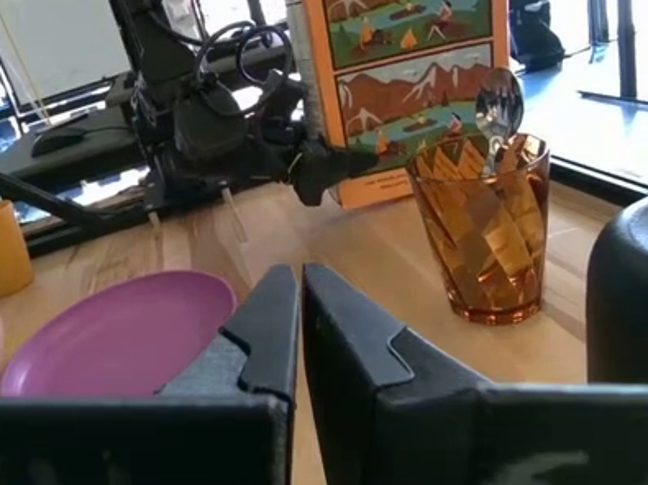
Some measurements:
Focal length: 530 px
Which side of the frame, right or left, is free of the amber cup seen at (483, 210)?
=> left
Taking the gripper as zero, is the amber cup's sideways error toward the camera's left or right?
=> right
